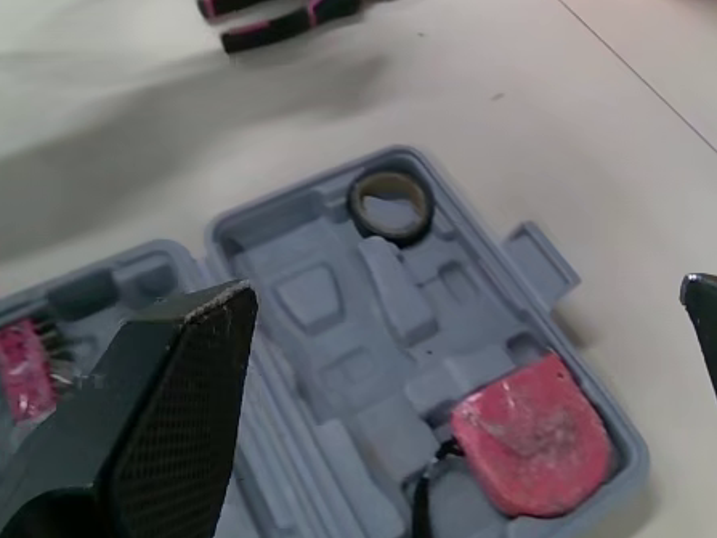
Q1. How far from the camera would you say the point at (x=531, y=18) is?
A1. 44.0 cm

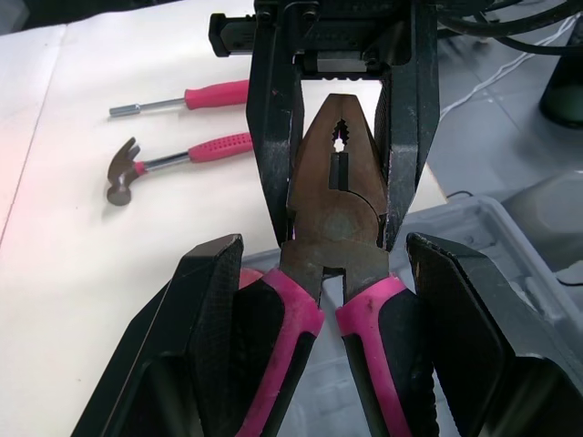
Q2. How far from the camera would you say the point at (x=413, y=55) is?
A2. 10.3 cm

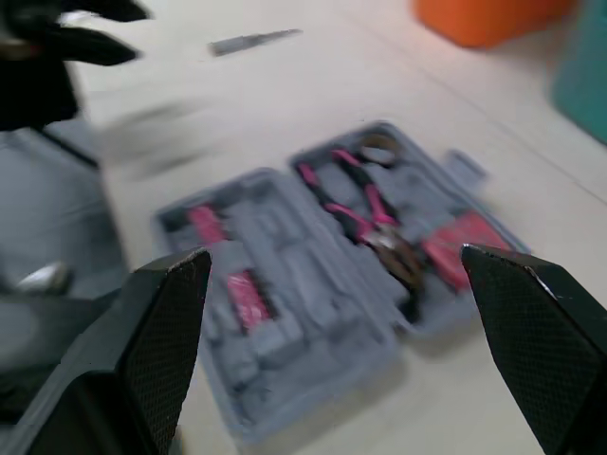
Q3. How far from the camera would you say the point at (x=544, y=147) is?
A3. 37.9 cm

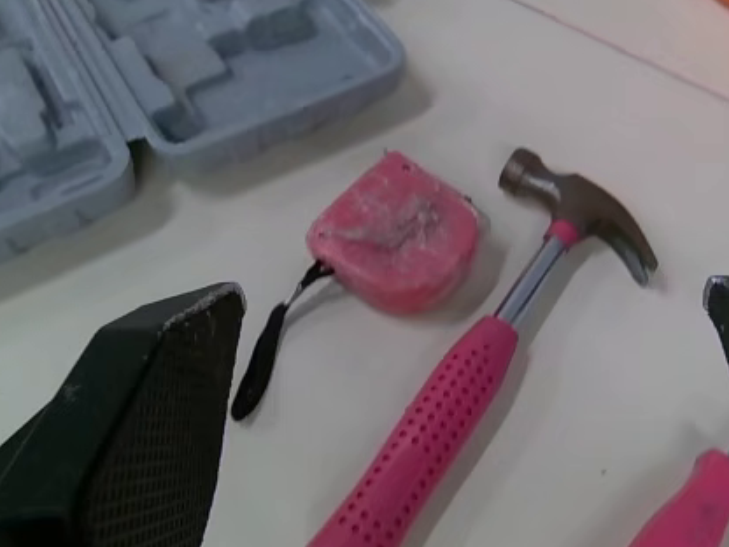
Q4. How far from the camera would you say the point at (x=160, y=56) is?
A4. 33.3 cm

